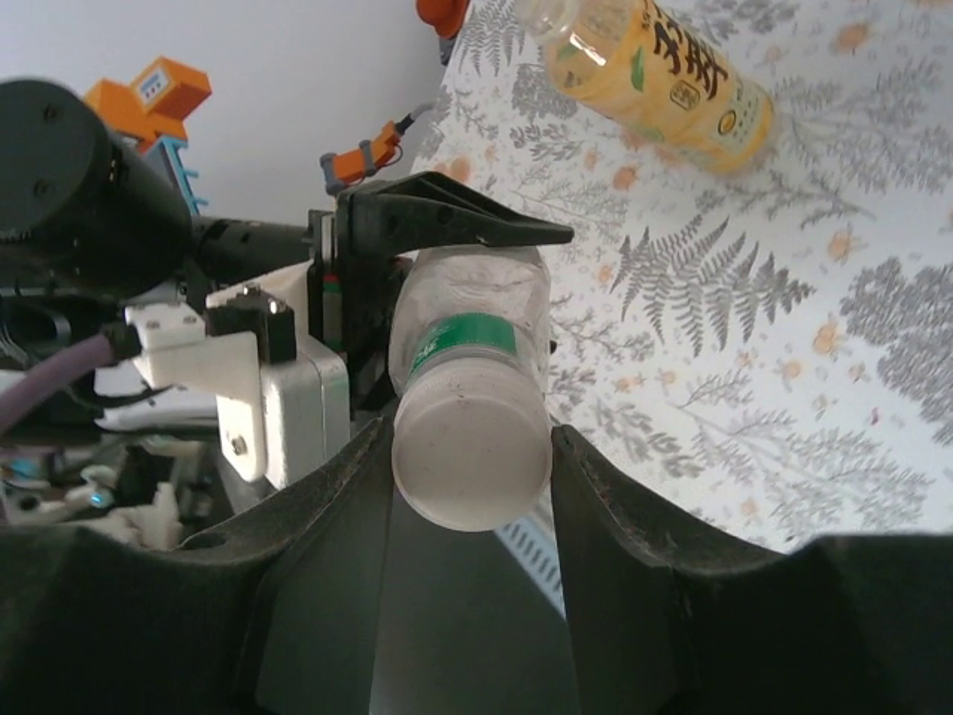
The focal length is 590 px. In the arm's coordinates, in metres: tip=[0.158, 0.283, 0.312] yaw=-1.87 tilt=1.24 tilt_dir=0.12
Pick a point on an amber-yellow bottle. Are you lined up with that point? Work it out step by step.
Amber-yellow bottle: at (655, 66)
Where the gripper would land, going straight down: (472, 430)
Error right in the picture: about -0.034 m (as if seen from straight overhead; perspective puts the point's pixel right of the landing spot)
Error up in the picture: about 0.196 m
Picture right, in the arm's axes = (cos(yaw), sin(yaw)) = (cos(-1.87), sin(-1.87)) = (-0.295, -0.956)
Picture up, in the arm's axes = (-sin(yaw), cos(yaw)) = (0.956, -0.295)
Move = error right * picture right + error up * picture up = -0.034 * (-0.295, -0.956) + 0.196 * (0.956, -0.295) = (0.197, -0.025) m
Target = tip + move = (0.158, 0.283) + (0.197, -0.025) = (0.355, 0.258) m
Length of the move = sqrt(0.197^2 + (-0.025)^2) = 0.199 m
Lined up (within 0.02 m)? 0.199 >= 0.02, so no
